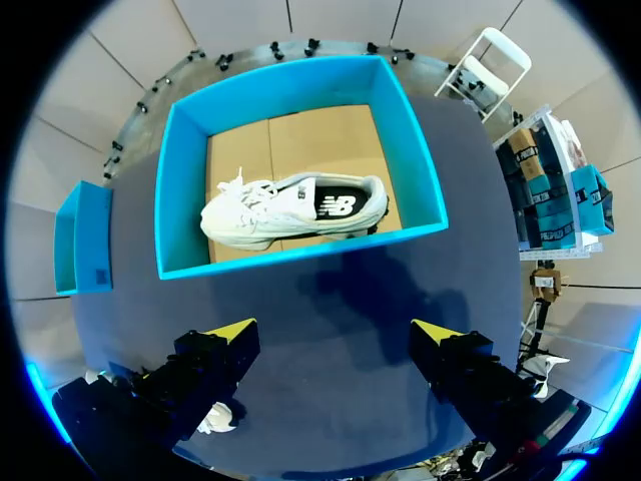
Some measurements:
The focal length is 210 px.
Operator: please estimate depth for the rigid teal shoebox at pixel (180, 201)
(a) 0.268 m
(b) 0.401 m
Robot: a
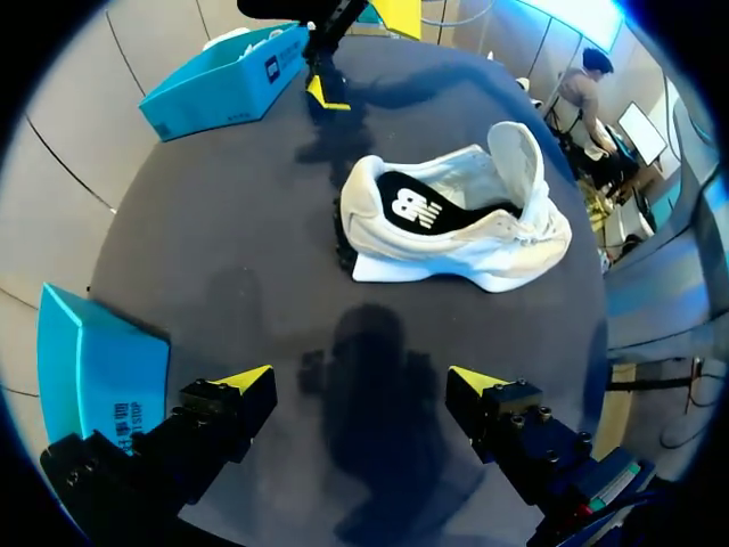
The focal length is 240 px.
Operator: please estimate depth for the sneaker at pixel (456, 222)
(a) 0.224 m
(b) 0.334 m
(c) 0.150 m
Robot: a
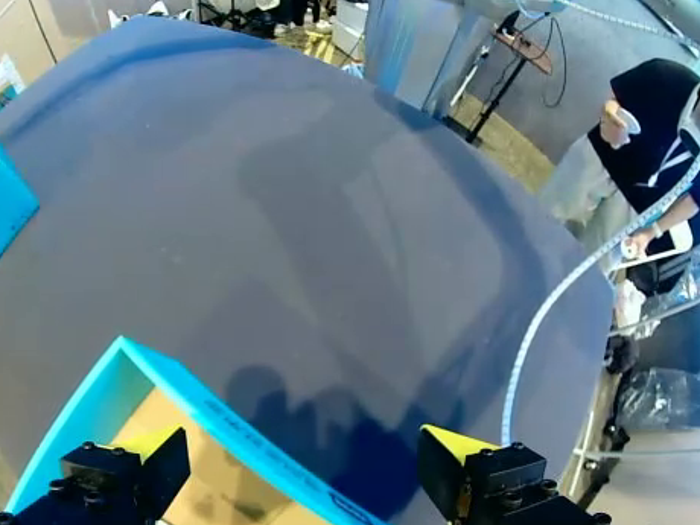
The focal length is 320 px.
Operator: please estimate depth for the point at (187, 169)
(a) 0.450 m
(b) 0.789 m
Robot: a
